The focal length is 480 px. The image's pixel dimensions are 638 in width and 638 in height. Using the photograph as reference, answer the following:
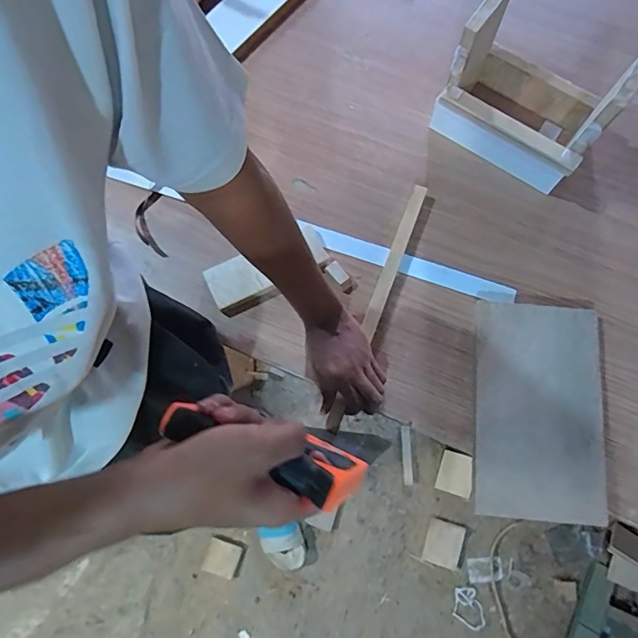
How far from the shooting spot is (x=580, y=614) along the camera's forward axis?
1162 millimetres

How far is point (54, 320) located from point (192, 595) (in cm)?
118.7

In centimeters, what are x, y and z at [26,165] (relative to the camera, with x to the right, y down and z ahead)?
(-13.6, -7.1, 22.3)

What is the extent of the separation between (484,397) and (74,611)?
4.045 feet

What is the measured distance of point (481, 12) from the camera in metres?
0.556

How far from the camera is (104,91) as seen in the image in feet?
0.805

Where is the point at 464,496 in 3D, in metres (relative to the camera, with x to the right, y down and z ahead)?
(0.378, 0.461, 1.240)

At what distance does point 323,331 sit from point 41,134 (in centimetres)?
40.0

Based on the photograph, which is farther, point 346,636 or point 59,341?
point 346,636

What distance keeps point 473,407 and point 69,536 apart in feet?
1.587

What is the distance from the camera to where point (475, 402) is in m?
0.601

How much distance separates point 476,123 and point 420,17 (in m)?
0.249

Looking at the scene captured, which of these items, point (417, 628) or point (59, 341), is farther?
point (417, 628)

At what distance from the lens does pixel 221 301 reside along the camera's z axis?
2.071ft

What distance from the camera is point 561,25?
76.7cm

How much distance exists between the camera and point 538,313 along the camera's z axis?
618 mm

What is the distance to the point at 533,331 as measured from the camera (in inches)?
24.13

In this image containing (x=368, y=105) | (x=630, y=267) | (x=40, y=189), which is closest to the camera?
(x=40, y=189)

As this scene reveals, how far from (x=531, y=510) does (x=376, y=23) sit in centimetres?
74.1

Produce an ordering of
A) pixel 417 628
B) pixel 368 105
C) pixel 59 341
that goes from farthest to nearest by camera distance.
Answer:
1. pixel 417 628
2. pixel 368 105
3. pixel 59 341

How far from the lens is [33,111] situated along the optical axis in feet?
0.677

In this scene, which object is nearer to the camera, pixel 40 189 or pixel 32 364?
pixel 40 189

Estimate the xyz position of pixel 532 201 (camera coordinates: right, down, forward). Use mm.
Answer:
(305, -168, 684)
